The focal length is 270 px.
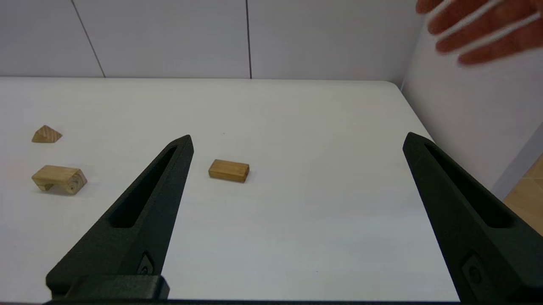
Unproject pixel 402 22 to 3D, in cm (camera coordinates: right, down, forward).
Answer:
(28.5, -28.9, 59.7)

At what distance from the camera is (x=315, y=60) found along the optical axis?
2.170 feet

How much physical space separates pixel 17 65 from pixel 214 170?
2.298 feet

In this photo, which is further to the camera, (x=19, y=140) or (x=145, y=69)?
(x=145, y=69)

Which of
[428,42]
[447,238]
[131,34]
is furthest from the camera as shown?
[131,34]

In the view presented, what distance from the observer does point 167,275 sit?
0.297 meters

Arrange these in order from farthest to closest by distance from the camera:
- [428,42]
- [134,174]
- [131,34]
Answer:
[131,34], [428,42], [134,174]

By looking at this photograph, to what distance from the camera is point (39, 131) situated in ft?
1.605

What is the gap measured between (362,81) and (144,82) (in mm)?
550

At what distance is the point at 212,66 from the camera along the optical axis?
0.685 meters

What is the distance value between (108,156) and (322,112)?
40.5 centimetres

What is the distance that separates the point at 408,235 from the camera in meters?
0.333

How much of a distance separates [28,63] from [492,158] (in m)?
1.025

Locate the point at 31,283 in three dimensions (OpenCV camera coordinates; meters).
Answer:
(-0.258, 0.139, 0.292)

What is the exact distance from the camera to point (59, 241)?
33.3 cm

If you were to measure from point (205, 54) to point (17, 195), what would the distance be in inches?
17.95

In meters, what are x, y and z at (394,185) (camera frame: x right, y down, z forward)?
(0.178, 0.046, 0.398)

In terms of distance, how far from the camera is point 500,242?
0.072m

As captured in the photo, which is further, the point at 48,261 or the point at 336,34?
the point at 336,34

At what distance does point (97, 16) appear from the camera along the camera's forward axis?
0.621 metres

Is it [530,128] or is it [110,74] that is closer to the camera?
[530,128]

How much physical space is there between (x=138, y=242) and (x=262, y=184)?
0.331 meters

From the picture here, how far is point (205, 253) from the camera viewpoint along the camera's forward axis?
0.318 meters
